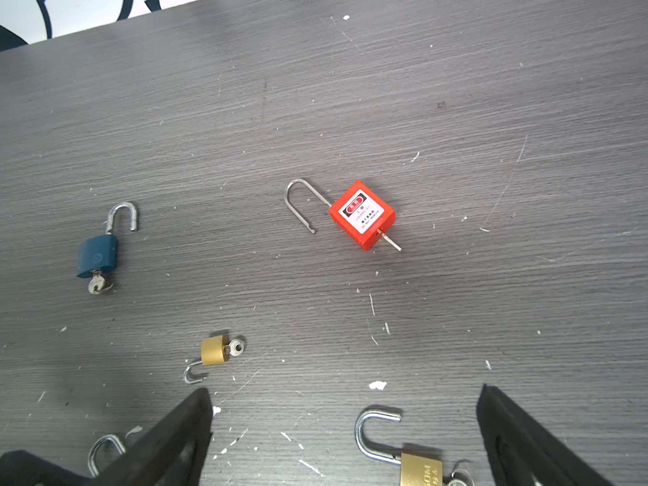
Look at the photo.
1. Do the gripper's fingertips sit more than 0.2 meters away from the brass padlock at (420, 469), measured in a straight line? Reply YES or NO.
NO
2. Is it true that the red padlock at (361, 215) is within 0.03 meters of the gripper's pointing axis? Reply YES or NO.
YES
